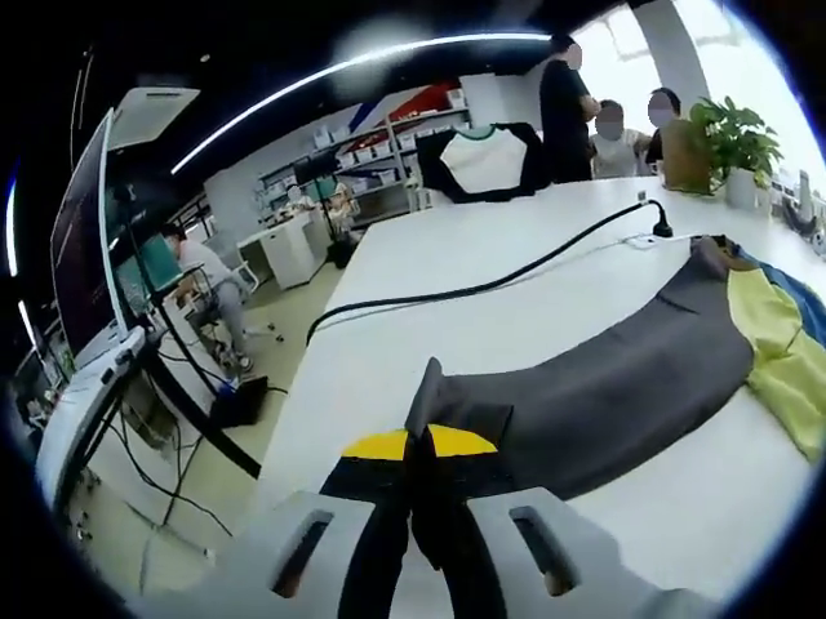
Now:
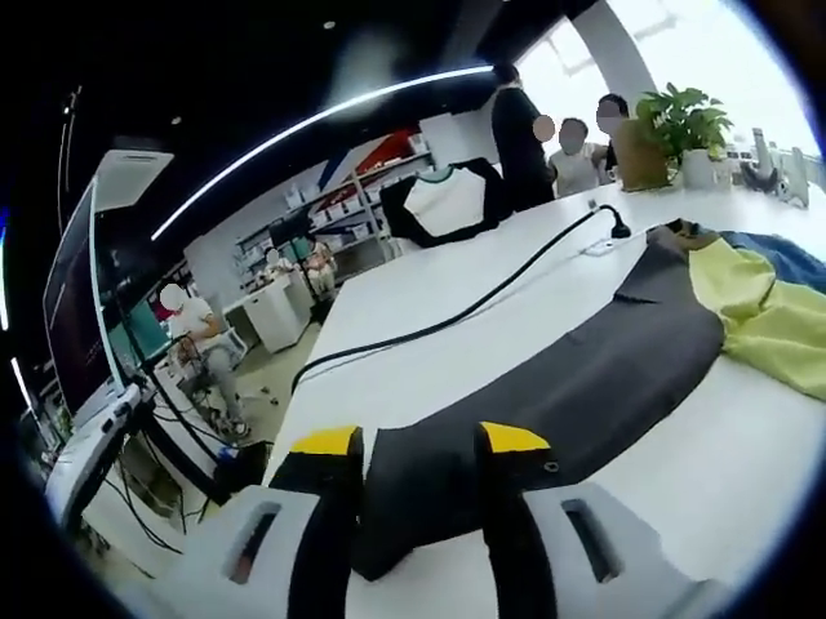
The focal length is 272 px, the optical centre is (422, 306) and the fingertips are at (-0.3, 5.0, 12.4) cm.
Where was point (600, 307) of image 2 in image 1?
[643, 304]
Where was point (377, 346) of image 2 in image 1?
[402, 301]
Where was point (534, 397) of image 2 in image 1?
[570, 387]
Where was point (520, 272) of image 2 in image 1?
[563, 249]
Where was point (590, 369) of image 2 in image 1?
[628, 368]
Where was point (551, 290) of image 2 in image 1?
[593, 275]
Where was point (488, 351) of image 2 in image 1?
[525, 327]
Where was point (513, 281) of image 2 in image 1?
[554, 257]
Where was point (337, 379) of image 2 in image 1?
[357, 332]
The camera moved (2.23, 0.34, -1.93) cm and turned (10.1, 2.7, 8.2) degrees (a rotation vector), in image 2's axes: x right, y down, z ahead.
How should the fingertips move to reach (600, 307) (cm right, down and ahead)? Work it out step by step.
In image 1: (643, 304)
Lens distortion: too large to triangulate
Estimated depth ≈ 21.9 cm
Right of the camera ≈ 17.0 cm
Down from the camera ≈ 0.1 cm
From the fingertips = (right, down, depth) - fingertips = (17.0, 0.1, 21.9) - (-0.3, 5.0, 12.4) = (17.3, -4.9, 9.5) cm
Is that point where the fingertips would close? no
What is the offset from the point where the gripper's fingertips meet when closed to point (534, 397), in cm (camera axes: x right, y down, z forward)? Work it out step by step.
In image 1: (570, 387)
Lens distortion: too large to triangulate
Estimated depth ≈ 15.8 cm
Right of the camera ≈ 7.3 cm
Down from the camera ≈ 5.9 cm
From the fingertips = (right, down, depth) - fingertips = (7.3, 5.9, 15.8) - (-0.3, 5.0, 12.4) = (7.6, 0.9, 3.4) cm
Is that point where the fingertips would close? no
